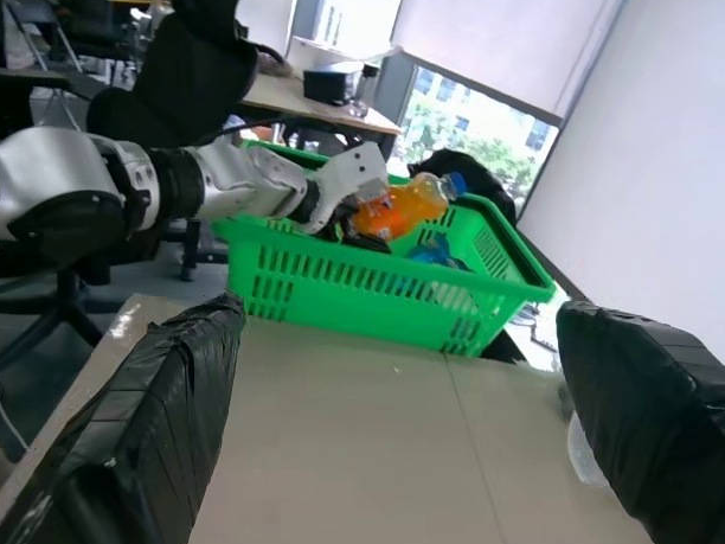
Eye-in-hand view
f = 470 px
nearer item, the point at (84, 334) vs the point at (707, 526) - the point at (707, 526)
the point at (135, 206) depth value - 31.4 centimetres
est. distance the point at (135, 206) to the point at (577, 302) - 29.8 centimetres
